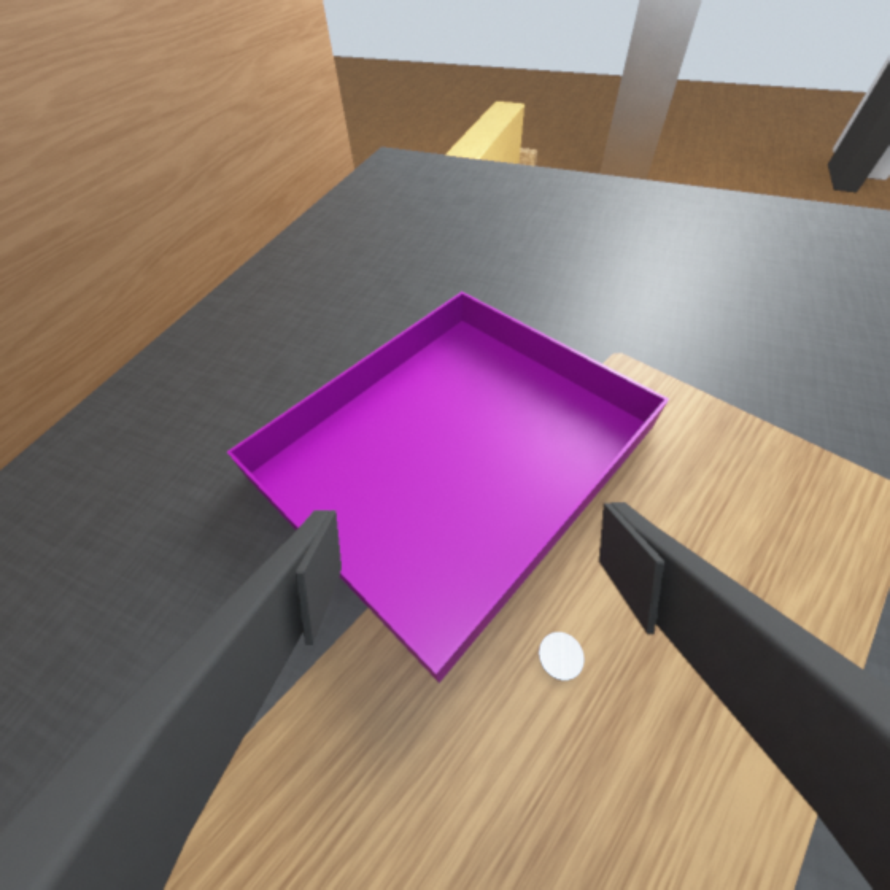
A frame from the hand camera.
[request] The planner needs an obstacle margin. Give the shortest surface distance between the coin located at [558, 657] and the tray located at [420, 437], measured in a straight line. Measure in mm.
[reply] approx. 29 millimetres
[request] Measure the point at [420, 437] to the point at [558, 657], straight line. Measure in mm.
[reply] approx. 181 millimetres
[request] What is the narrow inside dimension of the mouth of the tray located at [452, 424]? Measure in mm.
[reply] approx. 201 millimetres
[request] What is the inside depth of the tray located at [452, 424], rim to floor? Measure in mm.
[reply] approx. 31 millimetres
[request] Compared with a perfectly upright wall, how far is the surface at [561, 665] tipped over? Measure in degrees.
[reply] approx. 90°
